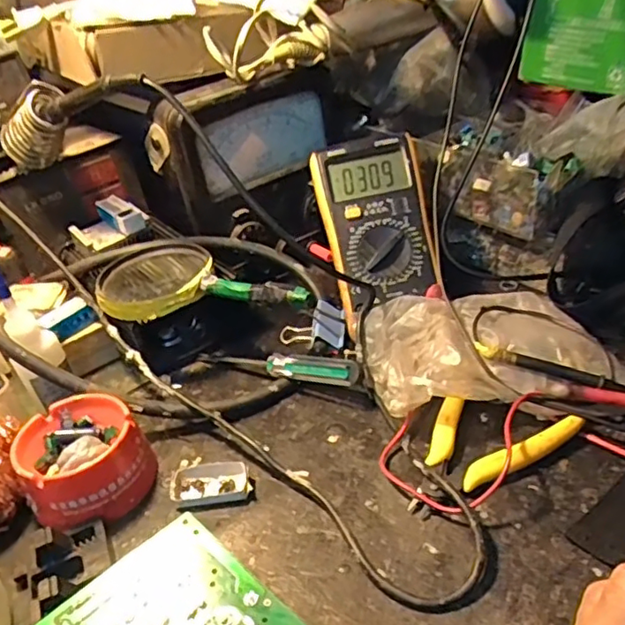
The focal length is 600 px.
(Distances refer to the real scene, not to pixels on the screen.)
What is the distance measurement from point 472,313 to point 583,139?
19.2 centimetres

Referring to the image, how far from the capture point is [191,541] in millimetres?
298

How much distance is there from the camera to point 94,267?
53.1cm

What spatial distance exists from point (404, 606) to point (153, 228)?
0.409m

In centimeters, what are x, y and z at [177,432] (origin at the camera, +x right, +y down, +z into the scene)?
(-10.1, 9.0, 43.7)

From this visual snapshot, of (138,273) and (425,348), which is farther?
(138,273)

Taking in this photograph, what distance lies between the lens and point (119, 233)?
566 mm

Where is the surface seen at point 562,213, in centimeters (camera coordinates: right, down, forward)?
(19.3, -7.6, 48.4)

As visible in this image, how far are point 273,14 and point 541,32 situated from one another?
0.235 meters

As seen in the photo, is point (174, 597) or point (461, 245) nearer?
point (174, 597)

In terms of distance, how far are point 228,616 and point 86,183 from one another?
47.6 centimetres

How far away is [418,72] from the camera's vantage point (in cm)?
55.0

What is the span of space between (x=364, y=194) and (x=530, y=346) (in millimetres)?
187

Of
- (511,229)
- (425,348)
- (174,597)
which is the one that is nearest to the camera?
(174,597)

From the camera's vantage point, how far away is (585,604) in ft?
0.632

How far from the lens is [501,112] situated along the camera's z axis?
23.22 inches

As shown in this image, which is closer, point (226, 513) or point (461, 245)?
point (226, 513)

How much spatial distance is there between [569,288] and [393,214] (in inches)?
6.29

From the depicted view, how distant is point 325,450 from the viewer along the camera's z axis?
401 mm

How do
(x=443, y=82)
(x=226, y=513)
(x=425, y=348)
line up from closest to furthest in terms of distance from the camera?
1. (x=226, y=513)
2. (x=425, y=348)
3. (x=443, y=82)

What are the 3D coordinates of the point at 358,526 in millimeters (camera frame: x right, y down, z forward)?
(27, 126, 343)

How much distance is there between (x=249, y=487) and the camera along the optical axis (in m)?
0.370

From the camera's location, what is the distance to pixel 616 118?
0.513 m
